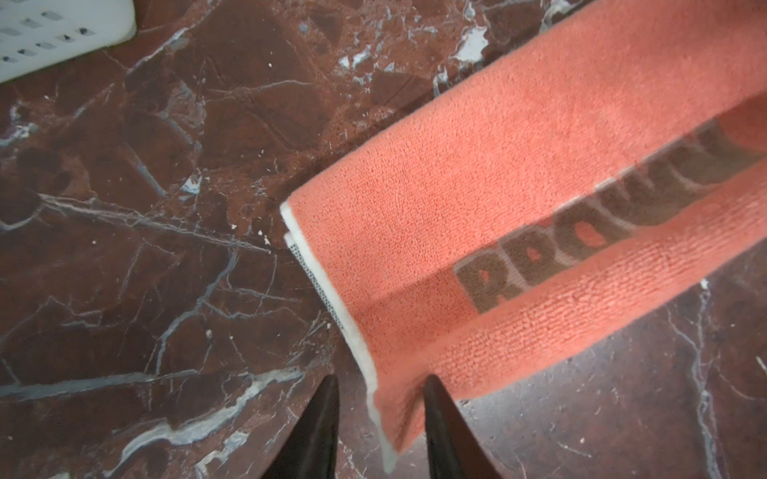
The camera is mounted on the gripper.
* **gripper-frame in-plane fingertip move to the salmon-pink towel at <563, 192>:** 9.0 cm right, then 4.8 cm up
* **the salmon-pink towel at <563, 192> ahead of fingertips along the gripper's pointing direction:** 6.4 cm
